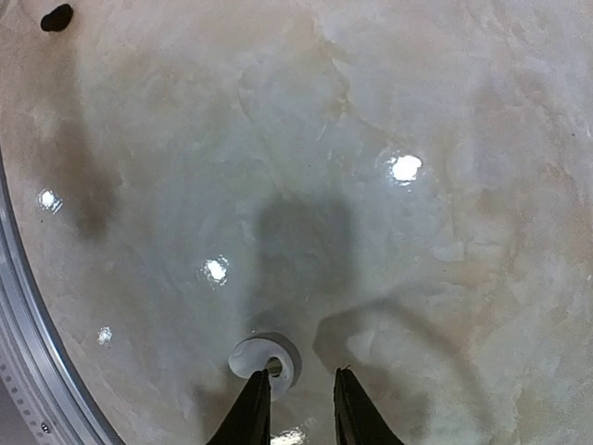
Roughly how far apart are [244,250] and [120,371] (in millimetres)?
104

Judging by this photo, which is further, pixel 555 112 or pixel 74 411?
pixel 74 411

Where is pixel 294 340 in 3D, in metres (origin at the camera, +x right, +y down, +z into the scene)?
(-0.001, 0.048, 0.121)

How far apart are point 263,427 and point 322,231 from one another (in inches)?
2.80

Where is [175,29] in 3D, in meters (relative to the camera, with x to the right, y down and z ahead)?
(-0.059, -0.093, 0.126)

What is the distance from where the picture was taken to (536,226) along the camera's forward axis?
0.331 feet

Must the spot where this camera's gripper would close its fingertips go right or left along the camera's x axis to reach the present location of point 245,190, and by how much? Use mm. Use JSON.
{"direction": "left", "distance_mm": 22}

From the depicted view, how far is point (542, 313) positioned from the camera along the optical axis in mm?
101

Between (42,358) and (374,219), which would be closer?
(374,219)

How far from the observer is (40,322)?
0.503ft

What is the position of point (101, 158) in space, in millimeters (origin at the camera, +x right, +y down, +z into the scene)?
(-99, -32, 136)

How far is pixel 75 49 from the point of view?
5.49 inches

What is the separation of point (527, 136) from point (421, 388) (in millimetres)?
112

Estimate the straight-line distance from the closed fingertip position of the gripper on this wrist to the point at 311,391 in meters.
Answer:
0.034

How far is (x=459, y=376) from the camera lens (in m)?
0.109

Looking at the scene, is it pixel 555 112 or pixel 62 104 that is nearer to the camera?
pixel 555 112

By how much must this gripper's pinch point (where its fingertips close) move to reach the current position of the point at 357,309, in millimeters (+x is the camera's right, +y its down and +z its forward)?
(21, -19, 23)

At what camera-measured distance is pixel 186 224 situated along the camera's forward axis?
127mm

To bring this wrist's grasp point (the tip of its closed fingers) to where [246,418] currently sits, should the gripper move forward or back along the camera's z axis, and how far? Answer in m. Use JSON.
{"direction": "back", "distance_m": 0.028}

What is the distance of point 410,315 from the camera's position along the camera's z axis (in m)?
0.112

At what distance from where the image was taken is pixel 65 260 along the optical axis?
0.144 meters

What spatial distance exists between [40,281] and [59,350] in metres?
0.046

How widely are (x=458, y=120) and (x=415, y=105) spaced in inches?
0.69

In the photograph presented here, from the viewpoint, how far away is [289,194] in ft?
0.390
